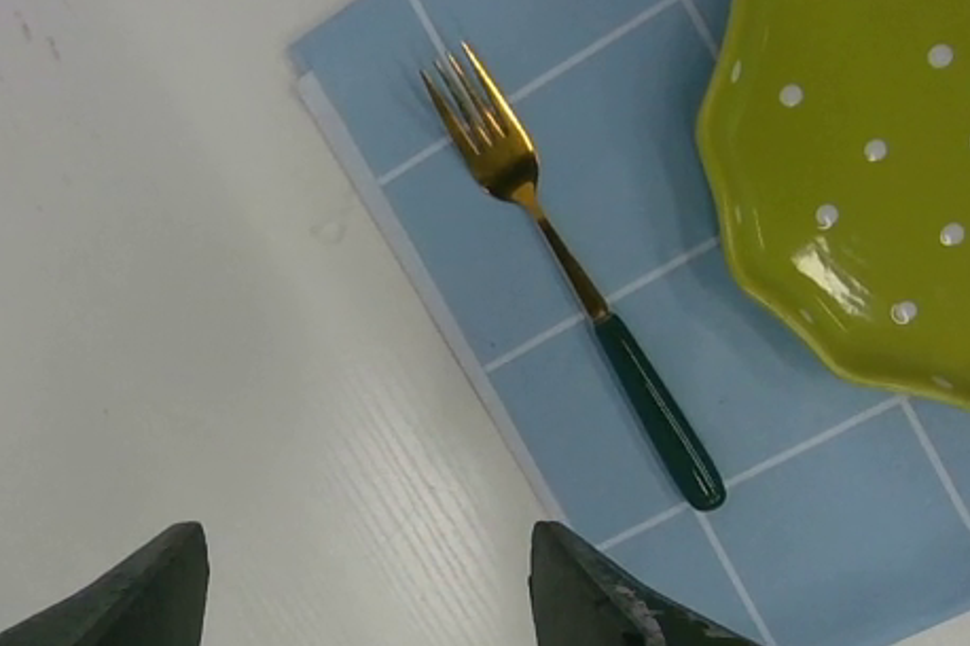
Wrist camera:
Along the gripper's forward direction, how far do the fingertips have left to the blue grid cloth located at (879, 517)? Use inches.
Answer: 3.4
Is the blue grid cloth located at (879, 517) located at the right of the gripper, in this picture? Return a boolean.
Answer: true
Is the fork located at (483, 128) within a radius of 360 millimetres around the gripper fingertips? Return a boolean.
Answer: true
